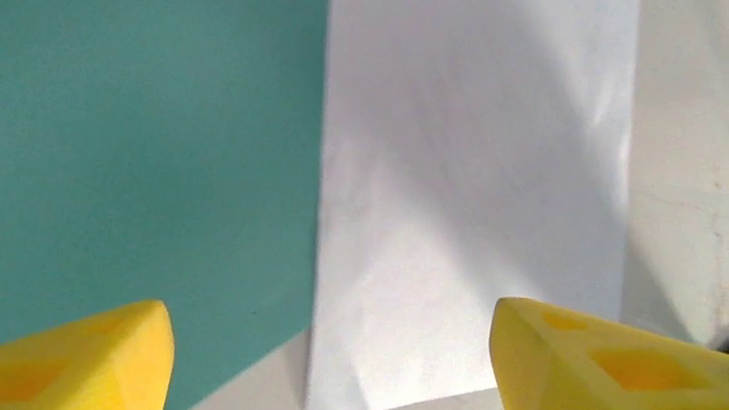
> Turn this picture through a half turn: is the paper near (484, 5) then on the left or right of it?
left
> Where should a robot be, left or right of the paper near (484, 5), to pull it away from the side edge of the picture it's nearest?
left
